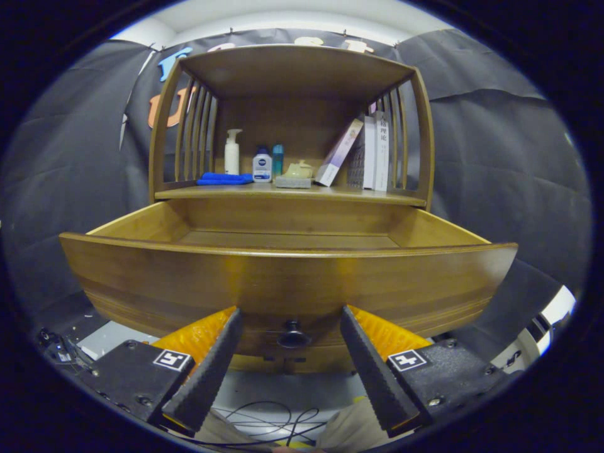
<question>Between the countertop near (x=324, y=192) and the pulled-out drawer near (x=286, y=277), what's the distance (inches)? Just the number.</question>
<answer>10.3</answer>
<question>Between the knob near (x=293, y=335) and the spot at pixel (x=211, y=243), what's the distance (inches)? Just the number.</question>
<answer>12.3</answer>
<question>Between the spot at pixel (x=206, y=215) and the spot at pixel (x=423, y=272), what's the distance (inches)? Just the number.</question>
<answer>17.3</answer>
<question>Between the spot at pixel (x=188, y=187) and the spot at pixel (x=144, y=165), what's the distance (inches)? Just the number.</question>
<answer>32.9</answer>
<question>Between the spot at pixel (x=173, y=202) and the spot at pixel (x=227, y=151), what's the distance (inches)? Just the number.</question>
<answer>11.2</answer>
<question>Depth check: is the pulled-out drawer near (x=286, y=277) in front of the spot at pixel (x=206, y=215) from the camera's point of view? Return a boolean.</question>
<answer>true</answer>
